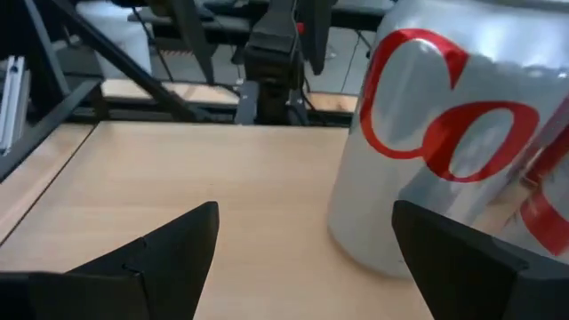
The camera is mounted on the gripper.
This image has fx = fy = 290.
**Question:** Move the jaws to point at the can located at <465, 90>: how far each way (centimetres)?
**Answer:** 4.3 right, then 4.6 up

